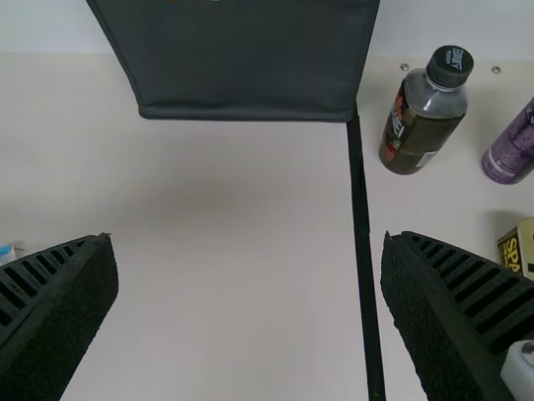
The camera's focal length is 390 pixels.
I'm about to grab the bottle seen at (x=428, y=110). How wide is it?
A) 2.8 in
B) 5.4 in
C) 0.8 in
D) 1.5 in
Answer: A
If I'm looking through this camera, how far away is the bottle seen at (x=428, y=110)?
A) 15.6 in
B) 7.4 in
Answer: A
